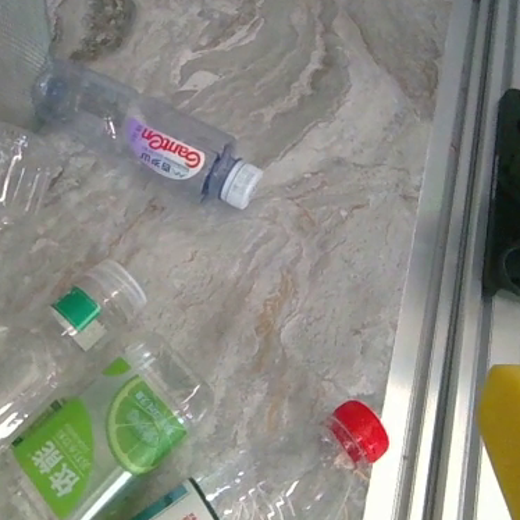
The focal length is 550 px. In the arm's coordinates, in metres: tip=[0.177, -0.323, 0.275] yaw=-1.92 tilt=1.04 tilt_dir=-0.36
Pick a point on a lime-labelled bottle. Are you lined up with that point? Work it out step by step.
Lime-labelled bottle: pixel (96, 427)
Spot straight below the gripper: (201, 501)
Offset right in the image ≈ -0.053 m
Offset up in the image ≈ 0.033 m
Image right, in the arm's axes = (cos(yaw), sin(yaw)) = (cos(-1.92), sin(-1.92)) = (-0.342, -0.940)
Image up, in the arm's axes = (-sin(yaw), cos(yaw)) = (0.940, -0.342)
Move = offset right × image right + offset up × image up = -0.053 × (-0.342, -0.940) + 0.033 × (0.940, -0.342) = (0.049, 0.039) m
Target = tip + move = (0.177, -0.323) + (0.049, 0.039) = (0.226, -0.284) m
Distance to move = √(0.049² + 0.039²) = 0.063 m
Lined up (within 0.02 m)? 0.063 ≥ 0.02, so no
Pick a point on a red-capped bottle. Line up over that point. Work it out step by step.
Red-capped bottle: pixel (355, 434)
Spot straight below the gripper: (201, 501)
Offset right in the image ≈ 0.082 m
Offset up in the image ≈ 0.032 m
Image right, in the arm's axes = (cos(yaw), sin(yaw)) = (cos(-1.92), sin(-1.92)) = (-0.342, -0.940)
Image up, in the arm's axes = (-sin(yaw), cos(yaw)) = (0.940, -0.342)
Move = offset right × image right + offset up × image up = 0.082 × (-0.342, -0.940) + 0.032 × (0.940, -0.342) = (0.002, -0.088) m
Target = tip + move = (0.177, -0.323) + (0.002, -0.088) = (0.179, -0.411) m
Distance to move = √(0.002² + (-0.088)²) = 0.088 m
Already lined up (within 0.02 m)? 0.088 ≥ 0.02, so no
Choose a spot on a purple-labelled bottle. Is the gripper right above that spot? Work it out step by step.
Purple-labelled bottle: pixel (150, 141)
Spot straight below the gripper: (201, 501)
Offset right in the image ≈ -0.035 m
Offset up in the image ≈ 0.220 m
Image right, in the arm's axes = (cos(yaw), sin(yaw)) = (cos(-1.92), sin(-1.92)) = (-0.342, -0.940)
Image up, in the arm's axes = (-sin(yaw), cos(yaw)) = (0.940, -0.342)
Move = offset right × image right + offset up × image up = -0.035 × (-0.342, -0.940) + 0.220 × (0.940, -0.342) = (0.219, -0.042) m
Target = tip + move = (0.177, -0.323) + (0.219, -0.042) = (0.396, -0.365) m
Distance to move = √(0.219² + (-0.042)²) = 0.223 m
Lined up (within 0.02 m)? 0.223 ≥ 0.02, so no
